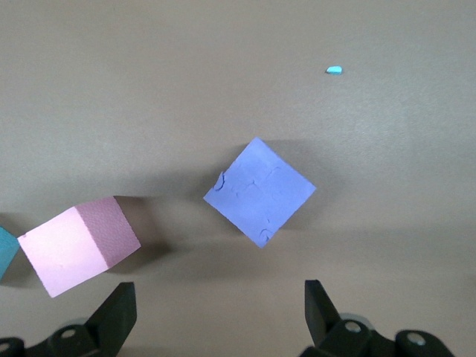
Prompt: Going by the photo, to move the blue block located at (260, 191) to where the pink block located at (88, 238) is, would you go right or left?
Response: left

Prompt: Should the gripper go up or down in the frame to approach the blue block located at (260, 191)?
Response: up

